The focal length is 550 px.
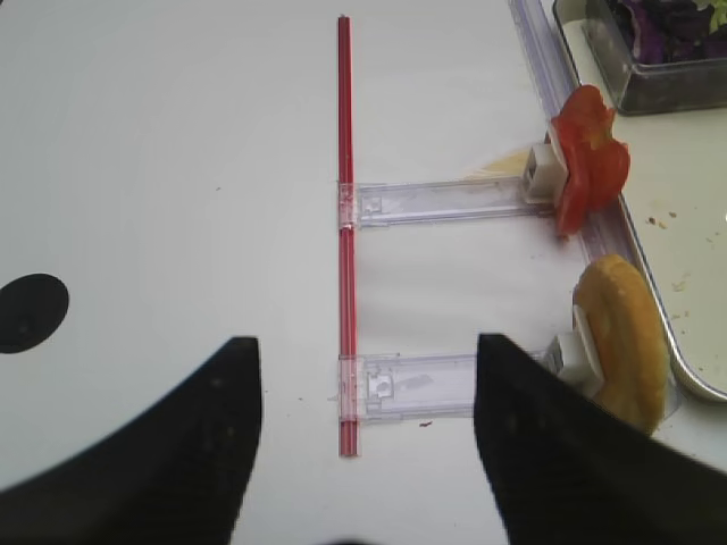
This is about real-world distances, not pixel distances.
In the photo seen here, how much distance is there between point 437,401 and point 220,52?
0.374 meters

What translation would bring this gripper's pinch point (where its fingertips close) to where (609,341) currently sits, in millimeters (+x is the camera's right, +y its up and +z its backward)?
(117, -18, -150)

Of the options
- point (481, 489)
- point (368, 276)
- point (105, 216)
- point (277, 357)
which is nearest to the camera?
point (481, 489)

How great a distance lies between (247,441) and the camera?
108 millimetres

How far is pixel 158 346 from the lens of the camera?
0.360 metres

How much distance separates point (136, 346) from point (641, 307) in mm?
295

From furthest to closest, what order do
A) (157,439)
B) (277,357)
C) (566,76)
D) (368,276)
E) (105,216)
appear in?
(566,76) → (105,216) → (368,276) → (277,357) → (157,439)

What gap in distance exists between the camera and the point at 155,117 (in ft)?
1.566

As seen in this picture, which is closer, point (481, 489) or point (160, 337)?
point (481, 489)

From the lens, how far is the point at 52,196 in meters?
0.437

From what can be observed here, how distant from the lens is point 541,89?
0.460m

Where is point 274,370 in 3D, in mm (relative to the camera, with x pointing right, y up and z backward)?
(-56, -77, -345)

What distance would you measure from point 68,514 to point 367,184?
370 mm

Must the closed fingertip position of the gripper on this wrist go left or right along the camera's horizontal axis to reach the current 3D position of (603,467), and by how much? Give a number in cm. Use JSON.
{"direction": "right", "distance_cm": 2.8}

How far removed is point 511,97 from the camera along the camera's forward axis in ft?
1.501

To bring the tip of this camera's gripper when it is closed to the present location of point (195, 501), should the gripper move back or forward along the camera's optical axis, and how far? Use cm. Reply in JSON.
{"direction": "back", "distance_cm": 4.1}

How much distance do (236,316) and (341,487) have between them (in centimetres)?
12.8

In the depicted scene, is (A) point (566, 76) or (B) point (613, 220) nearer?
(B) point (613, 220)

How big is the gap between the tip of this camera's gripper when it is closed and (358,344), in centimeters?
23.1

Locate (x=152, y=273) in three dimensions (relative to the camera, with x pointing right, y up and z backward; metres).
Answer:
(-0.148, -0.019, -0.391)

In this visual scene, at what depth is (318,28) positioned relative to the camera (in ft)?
1.722

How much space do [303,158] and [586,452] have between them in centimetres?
38.7

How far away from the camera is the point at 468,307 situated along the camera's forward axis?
35.8 cm

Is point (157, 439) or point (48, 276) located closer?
point (157, 439)

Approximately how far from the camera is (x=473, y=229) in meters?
0.390

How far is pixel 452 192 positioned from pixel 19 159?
35.4 cm

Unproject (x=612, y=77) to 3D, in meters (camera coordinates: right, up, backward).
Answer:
(0.196, 0.133, -0.443)
